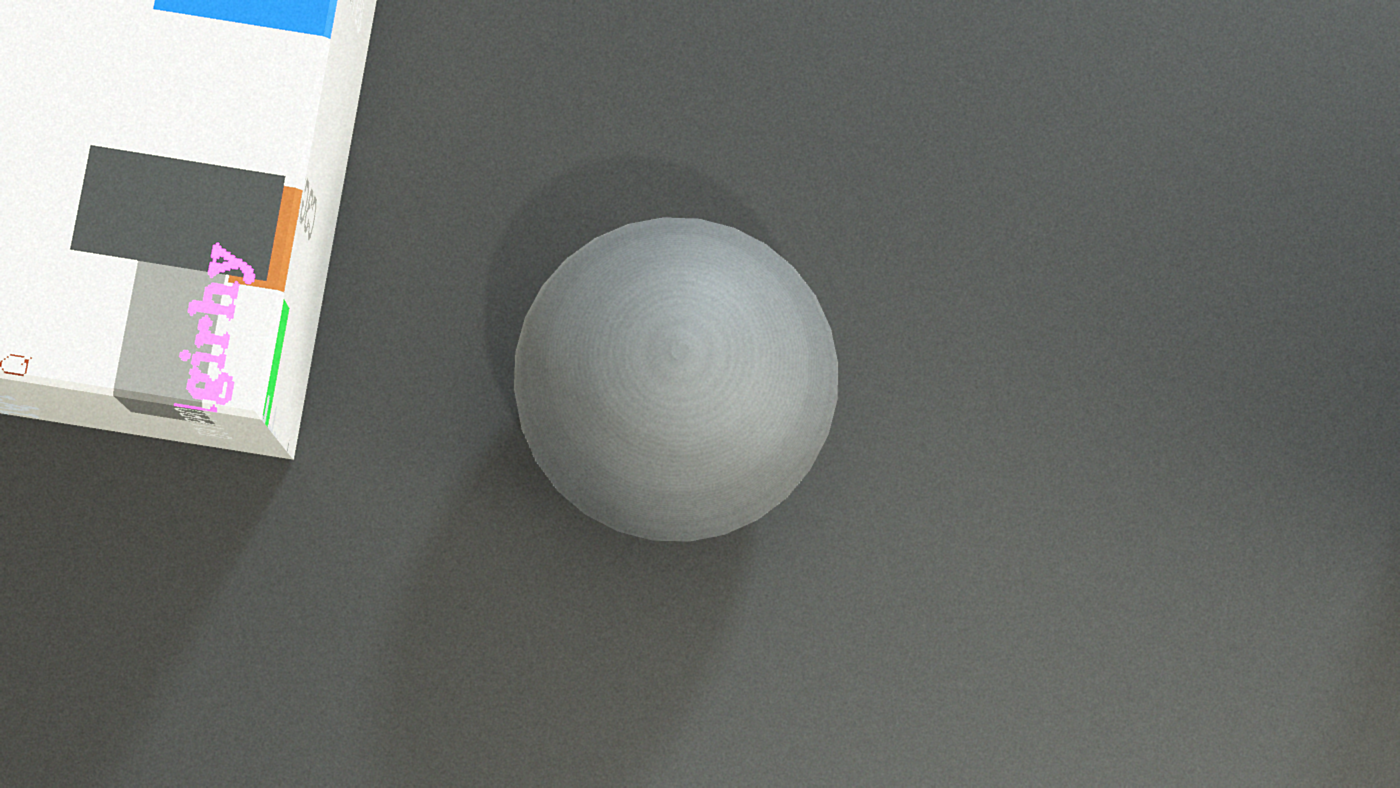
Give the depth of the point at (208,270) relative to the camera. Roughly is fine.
Estimated at 330 mm.
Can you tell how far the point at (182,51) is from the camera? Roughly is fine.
That's 334 mm.
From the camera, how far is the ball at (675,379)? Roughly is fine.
I'd say 326 mm.
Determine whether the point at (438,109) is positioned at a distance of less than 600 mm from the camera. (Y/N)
Y
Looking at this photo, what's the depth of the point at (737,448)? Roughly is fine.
About 330 mm from the camera.
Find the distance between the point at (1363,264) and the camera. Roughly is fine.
Its depth is about 372 mm.
